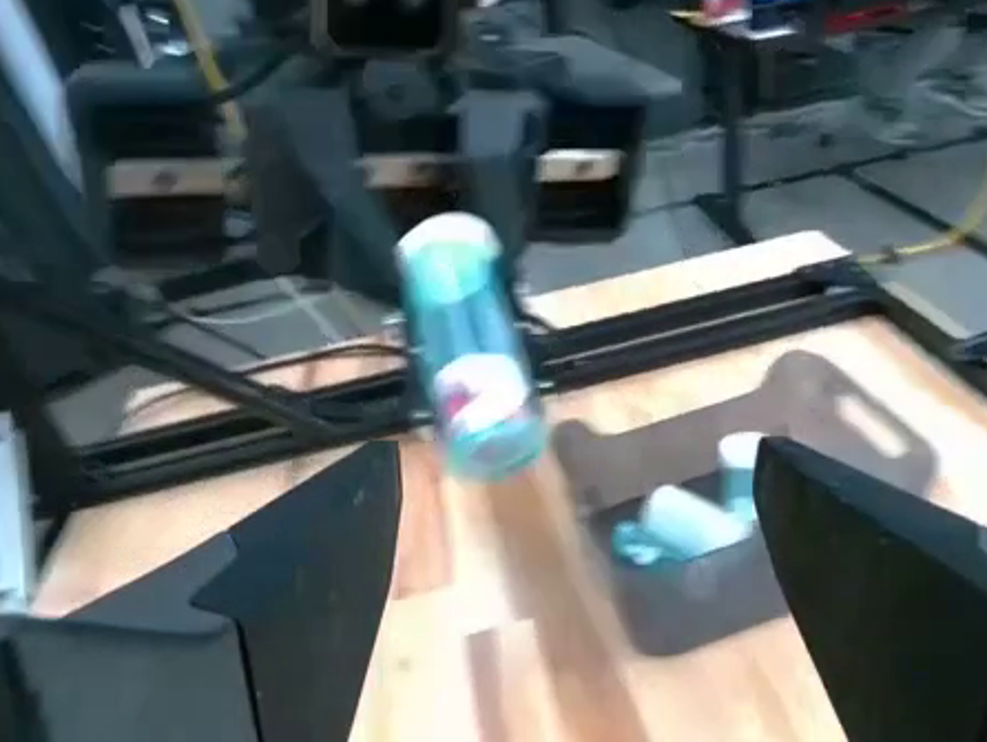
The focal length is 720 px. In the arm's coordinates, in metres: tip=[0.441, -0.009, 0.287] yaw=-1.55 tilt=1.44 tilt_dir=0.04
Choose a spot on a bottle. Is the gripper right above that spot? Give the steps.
Bottle: pixel (463, 333)
Going straight down, the gripper lands: below the image
Offset right in the image ≈ -0.025 m
Offset up in the image ≈ 0.057 m
Image right, in the arm's axes = (cos(yaw), sin(yaw)) = (cos(-1.55), sin(-1.55)) = (0.021, -1.000)
Image up, in the arm's axes = (-sin(yaw), cos(yaw)) = (1.000, 0.021)
Move = offset right × image right + offset up × image up = -0.025 × (0.021, -1.000) + 0.057 × (1.000, 0.021) = (0.056, 0.026) m
New position = tip + move = (0.441, -0.009) + (0.056, 0.026) = (0.497, 0.017) m
Length of the move = √(0.056² + 0.026²) = 0.062 m
Lined up (within 0.02 m)? 0.062 ≥ 0.02, so no
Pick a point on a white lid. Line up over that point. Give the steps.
White lid: pixel (452, 229)
Going straight down, the gripper lands: below the image
Offset right in the image ≈ -0.026 m
Offset up in the image ≈ 0.084 m
Image right, in the arm's axes = (cos(yaw), sin(yaw)) = (cos(-1.55), sin(-1.55)) = (0.021, -1.000)
Image up, in the arm's axes = (-sin(yaw), cos(yaw)) = (1.000, 0.021)
Move = offset right × image right + offset up × image up = -0.026 × (0.021, -1.000) + 0.084 × (1.000, 0.021) = (0.083, 0.028) m
New position = tip + move = (0.441, -0.009) + (0.083, 0.028) = (0.524, 0.019) m
Length of the move = √(0.083² + 0.028²) = 0.088 m
Lined up before moving (within 0.02 m)? 0.088 ≥ 0.02, so no
